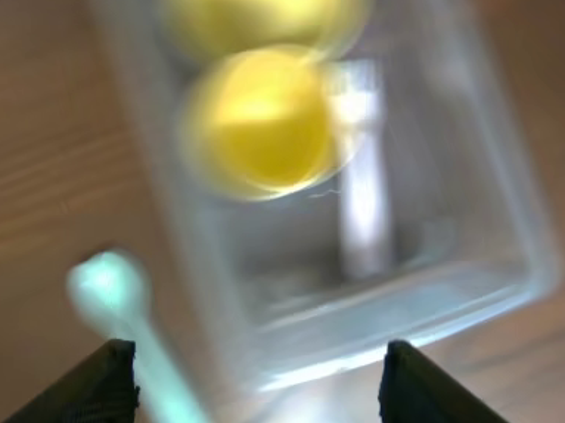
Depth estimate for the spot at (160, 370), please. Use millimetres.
361 mm

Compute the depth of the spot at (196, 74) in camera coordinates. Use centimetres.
36.5 cm

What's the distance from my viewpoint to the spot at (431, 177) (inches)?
14.6 in

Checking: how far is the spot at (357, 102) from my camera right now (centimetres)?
36.9 cm

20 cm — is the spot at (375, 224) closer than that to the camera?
No

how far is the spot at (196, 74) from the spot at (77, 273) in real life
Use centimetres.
17.9 cm

